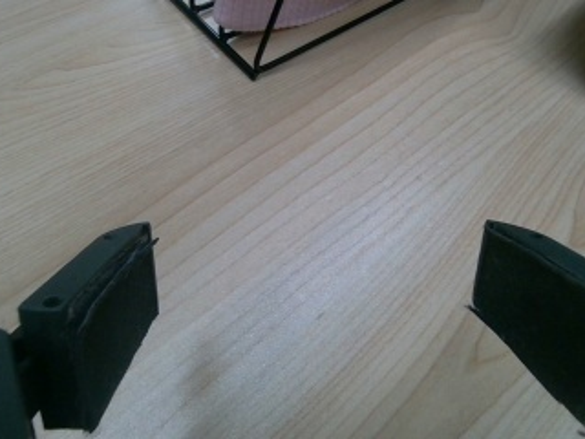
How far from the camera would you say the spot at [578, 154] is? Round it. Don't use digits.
Nineteen centimetres.

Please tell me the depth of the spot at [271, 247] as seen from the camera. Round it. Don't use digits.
Sixteen centimetres.

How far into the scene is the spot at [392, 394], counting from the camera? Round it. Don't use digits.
Fourteen centimetres.

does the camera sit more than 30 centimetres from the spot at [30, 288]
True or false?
False.

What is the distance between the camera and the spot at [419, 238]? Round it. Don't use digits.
Seventeen centimetres.

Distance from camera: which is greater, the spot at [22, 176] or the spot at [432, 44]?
The spot at [432, 44].

